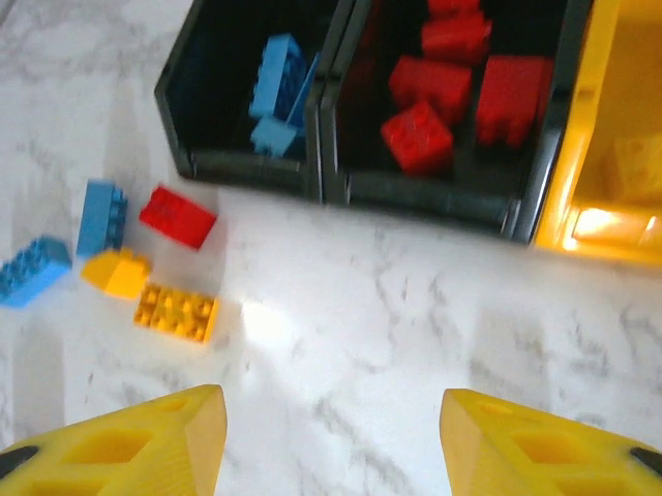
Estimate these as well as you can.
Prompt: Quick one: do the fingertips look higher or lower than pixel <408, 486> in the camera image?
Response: The fingertips are higher in the camera image.

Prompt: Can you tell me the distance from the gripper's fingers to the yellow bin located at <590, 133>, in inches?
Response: From the fingertips, the distance to the yellow bin located at <590, 133> comes to 6.5 in.

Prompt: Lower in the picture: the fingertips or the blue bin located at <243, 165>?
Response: In the picture, the fingertips appear lower than the blue bin located at <243, 165>.

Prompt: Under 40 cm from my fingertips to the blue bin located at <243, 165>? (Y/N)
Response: Y.

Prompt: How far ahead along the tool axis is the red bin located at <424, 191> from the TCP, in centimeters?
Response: Moving straight along its axis, the tool tip reaches the level of the red bin located at <424, 191> after 15.1 cm.

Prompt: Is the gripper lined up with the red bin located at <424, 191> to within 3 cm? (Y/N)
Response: N.

